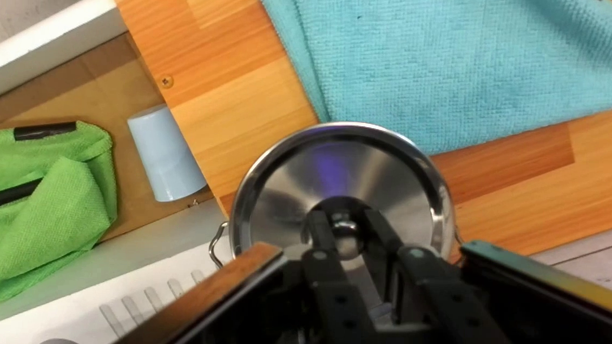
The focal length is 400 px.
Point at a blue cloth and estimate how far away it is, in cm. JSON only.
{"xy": [456, 70], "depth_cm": 21.0}
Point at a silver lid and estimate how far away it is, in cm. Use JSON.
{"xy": [334, 167], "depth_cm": 17.3}
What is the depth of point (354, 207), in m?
0.173
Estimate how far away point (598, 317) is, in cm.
9.5
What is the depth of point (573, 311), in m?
0.098
